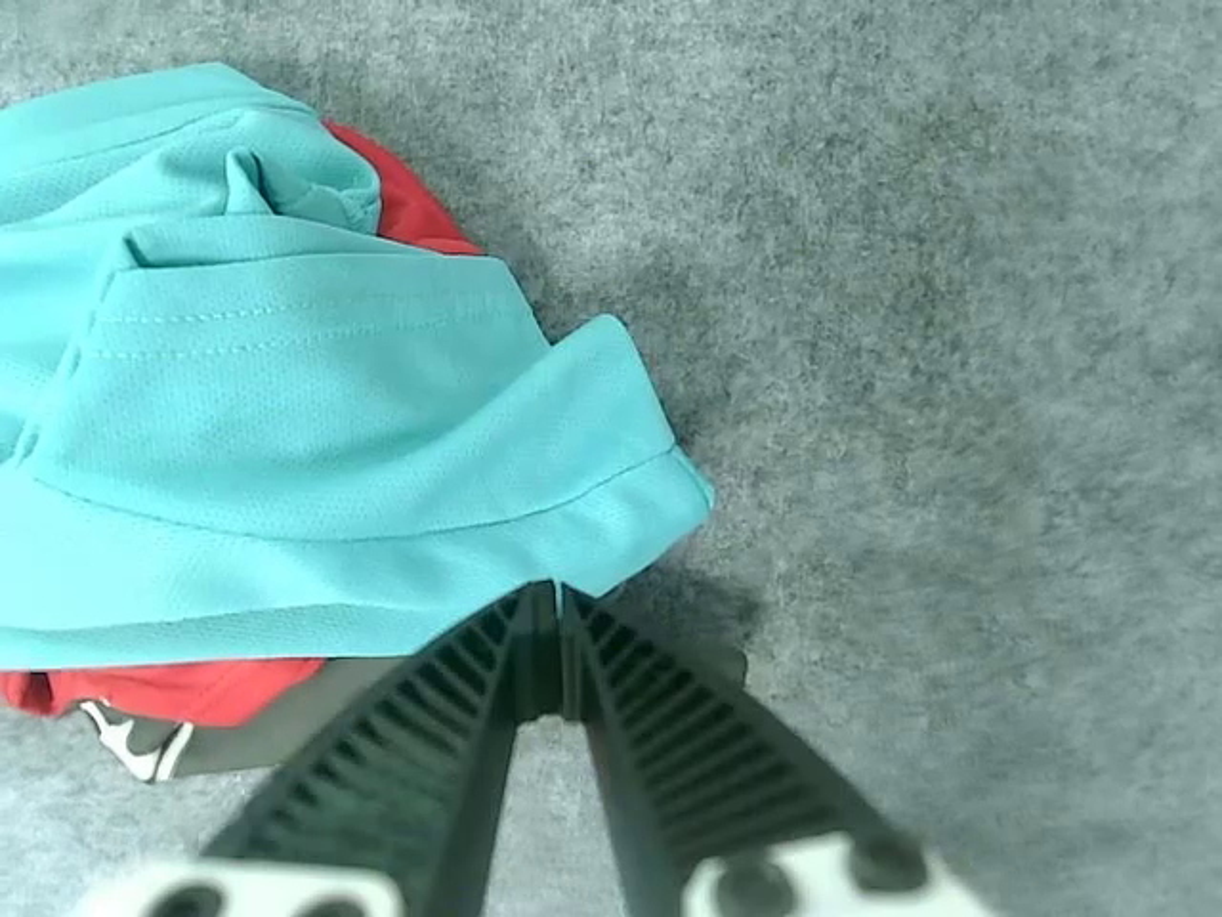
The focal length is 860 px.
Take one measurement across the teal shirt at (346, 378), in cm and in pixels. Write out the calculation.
Physical size ≈ 12.3 cm
Opposite edges: (334, 139), (360, 656)
Size in the image = √((360 − 334)² + (656 − 139)²) = 518 px
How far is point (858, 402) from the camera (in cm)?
25.7
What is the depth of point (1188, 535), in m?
0.257
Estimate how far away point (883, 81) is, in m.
0.250
